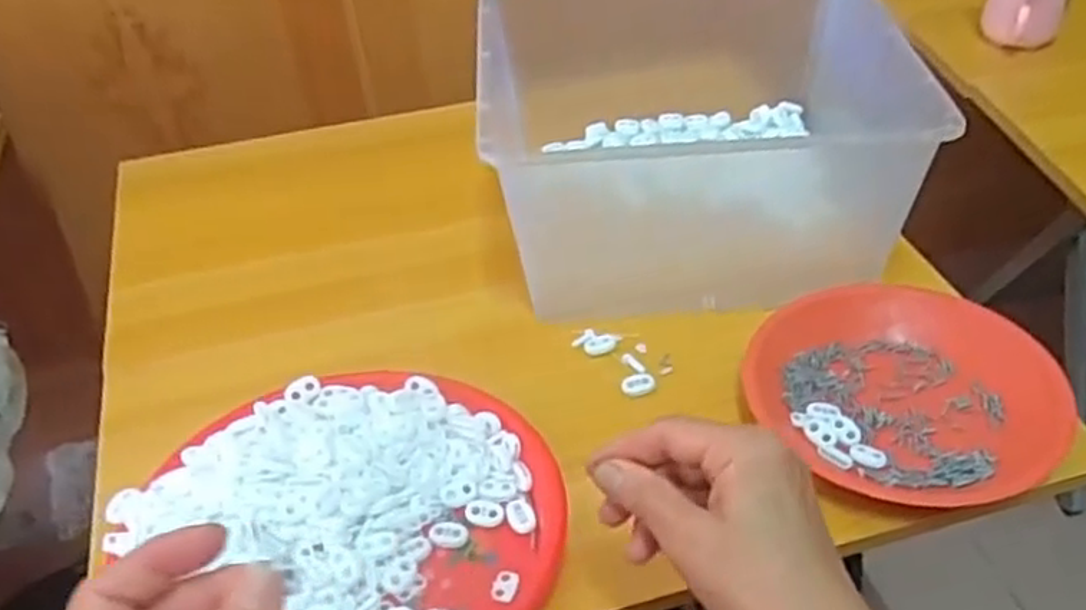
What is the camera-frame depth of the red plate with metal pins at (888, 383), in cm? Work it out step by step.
Opposite edges: (741, 362), (1077, 430)
Real span parallel to the image plane ≈ 21.8 cm
Apparent span = √((1077 - 741)² + (430 - 362)²) = 343 px
Focal length ≈ 920 px
Distance from the camera = focal length × real span / apparent span = 920 × 21.8 / 343 = 58.5 cm
